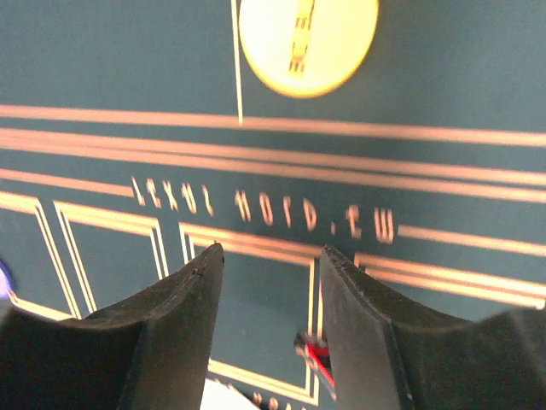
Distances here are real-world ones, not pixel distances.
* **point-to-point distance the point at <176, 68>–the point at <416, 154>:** 10.3 centimetres.
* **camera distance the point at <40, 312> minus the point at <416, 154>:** 14.7 centimetres.
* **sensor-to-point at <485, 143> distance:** 11.2 centimetres.
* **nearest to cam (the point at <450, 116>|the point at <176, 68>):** The point at <450, 116>.
